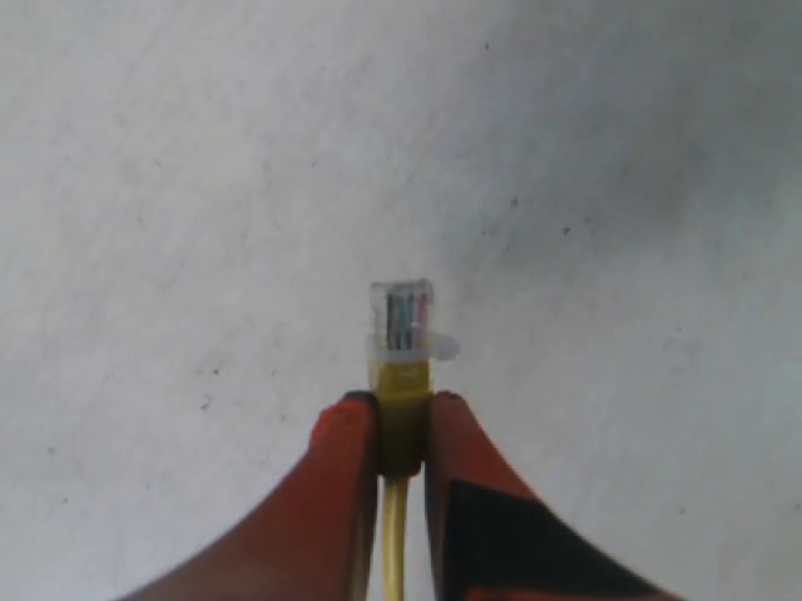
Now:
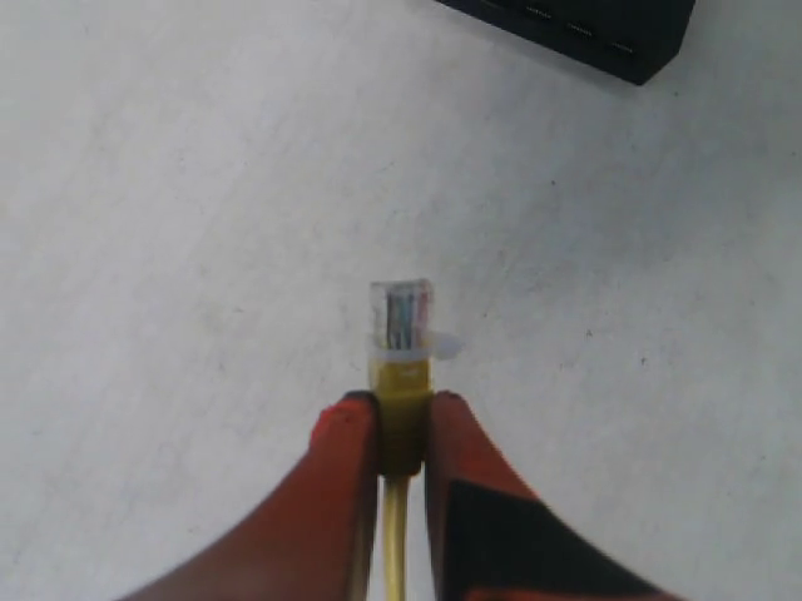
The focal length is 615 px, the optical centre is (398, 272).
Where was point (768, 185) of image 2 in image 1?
[703, 62]
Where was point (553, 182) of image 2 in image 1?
[485, 49]
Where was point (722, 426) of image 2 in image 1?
[640, 296]
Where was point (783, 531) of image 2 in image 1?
[696, 399]
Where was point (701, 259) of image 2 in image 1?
[630, 133]
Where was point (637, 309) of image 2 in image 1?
[563, 181]
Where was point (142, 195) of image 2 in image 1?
[57, 44]
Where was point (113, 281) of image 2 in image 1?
[27, 130]
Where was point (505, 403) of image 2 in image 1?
[427, 268]
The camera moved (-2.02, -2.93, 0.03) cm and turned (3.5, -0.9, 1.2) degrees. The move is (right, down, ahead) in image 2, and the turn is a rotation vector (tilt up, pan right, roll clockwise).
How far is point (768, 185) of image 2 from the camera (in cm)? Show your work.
In image 1: (703, 62)
Lens distortion: small
With the camera's turn undone = (703, 62) rotated by (-3.5, 0.9, -1.2) degrees = (705, 95)
Disparity in y = 95 - 185 = -90 px
Pixels from centre = 95 - 272 = -177 px
Depth = (focal length * move down - pixels from centre * move ahead) / disparity = (615 * (-2.93) - (-177) * 0.03) / (-90) = (-1801.95 - (-5.31)) / (-90) = -1796.64 / (-90) = 20.0 cm
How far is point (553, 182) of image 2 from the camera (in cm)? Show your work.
In image 1: (485, 49)
Lens distortion: small
With the camera's turn undone = (485, 49) rotated by (-3.5, 0.9, -1.2) degrees = (489, 88)
Disparity in y = 88 - 182 = -94 px
Pixels from centre = 88 - 272 = -184 px
Depth = (focal length * move down - pixels from centre * move ahead) / disparity = (615 * (-2.93) - (-184) * 0.03) / (-94) = (-1801.95 - (-5.52)) / (-94) = -1796.43 / (-94) = 19.1 cm
